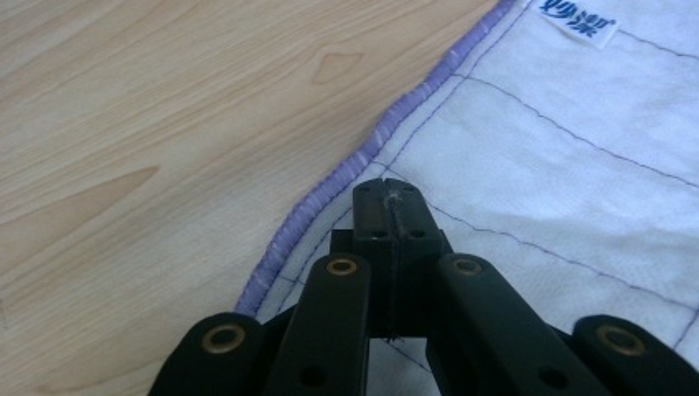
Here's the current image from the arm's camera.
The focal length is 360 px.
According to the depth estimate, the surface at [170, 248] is 4.7 inches from the camera.
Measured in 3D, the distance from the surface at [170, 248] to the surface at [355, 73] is 3.5 inches.
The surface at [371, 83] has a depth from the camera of 5.1 inches.
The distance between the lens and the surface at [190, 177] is 4.9 inches.
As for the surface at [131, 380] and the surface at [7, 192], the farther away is the surface at [7, 192].
